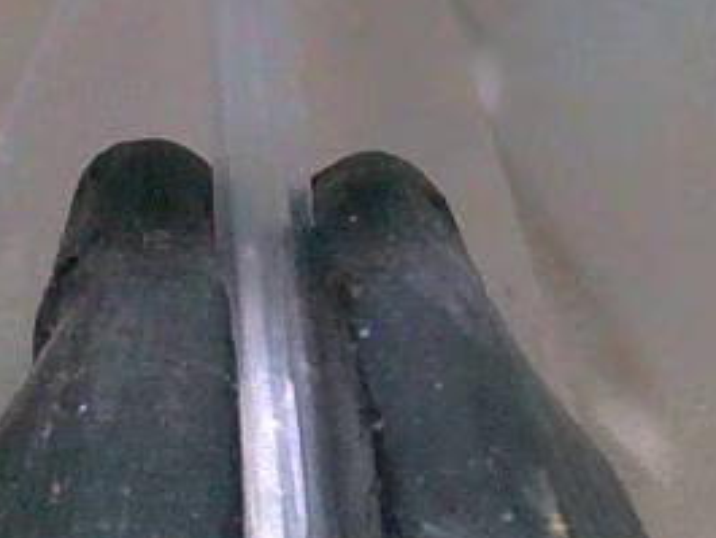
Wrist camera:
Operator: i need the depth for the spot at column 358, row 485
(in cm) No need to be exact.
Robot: 6 cm
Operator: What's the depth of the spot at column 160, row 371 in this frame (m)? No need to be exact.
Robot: 0.06 m
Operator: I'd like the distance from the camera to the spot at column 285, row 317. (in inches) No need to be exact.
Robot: 3 in
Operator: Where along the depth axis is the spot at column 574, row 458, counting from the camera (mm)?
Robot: 67 mm
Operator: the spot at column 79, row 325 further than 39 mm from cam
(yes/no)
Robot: yes
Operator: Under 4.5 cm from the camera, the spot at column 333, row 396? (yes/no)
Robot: no
